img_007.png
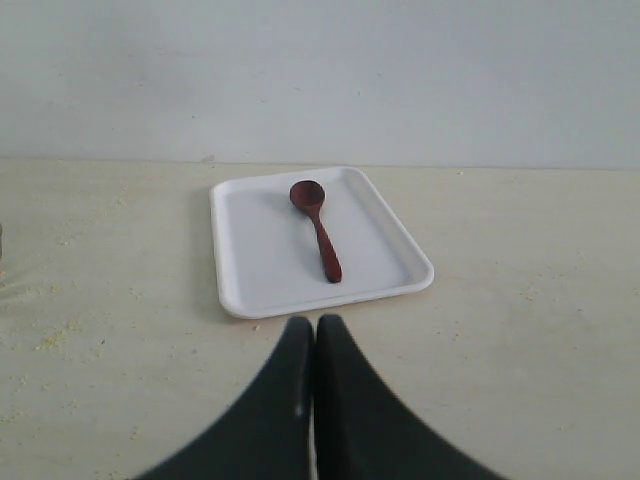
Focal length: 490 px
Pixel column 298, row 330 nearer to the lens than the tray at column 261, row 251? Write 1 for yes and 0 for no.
1
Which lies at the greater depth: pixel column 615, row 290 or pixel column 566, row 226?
Pixel column 566, row 226 is the farther one.
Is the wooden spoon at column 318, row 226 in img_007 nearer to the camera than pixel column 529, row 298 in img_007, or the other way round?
Pixel column 529, row 298 in img_007, by the look of it.
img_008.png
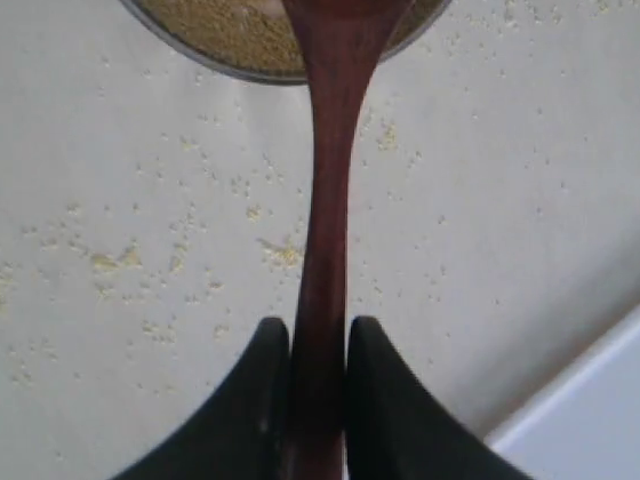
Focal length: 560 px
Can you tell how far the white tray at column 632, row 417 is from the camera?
Close to 309 millimetres.
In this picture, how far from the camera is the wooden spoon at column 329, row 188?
It's roughly 109 millimetres from the lens.
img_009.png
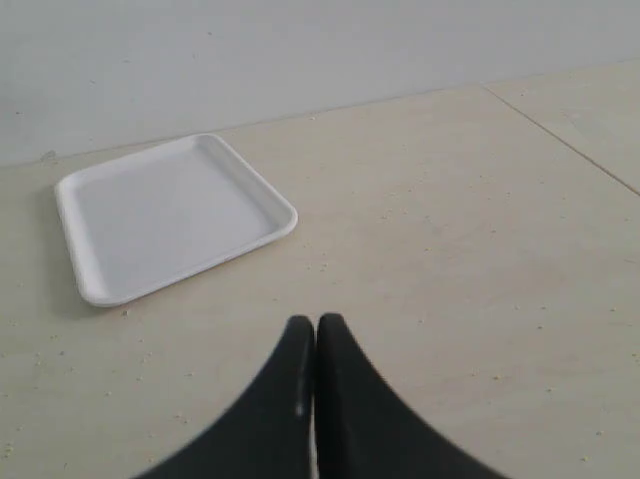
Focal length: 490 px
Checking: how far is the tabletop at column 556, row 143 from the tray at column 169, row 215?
The distance is about 426 millimetres.
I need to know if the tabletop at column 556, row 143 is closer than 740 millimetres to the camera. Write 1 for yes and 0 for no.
1
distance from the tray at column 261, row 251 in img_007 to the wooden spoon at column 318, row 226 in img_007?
About 69 millimetres, straight-line.
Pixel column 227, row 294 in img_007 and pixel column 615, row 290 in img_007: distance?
Approximately 344 millimetres.
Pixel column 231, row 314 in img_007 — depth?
That's 422 millimetres.
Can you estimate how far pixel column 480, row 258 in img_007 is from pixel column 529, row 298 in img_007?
It's about 66 millimetres.
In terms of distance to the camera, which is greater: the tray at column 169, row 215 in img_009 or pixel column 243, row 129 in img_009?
That's pixel column 243, row 129 in img_009.
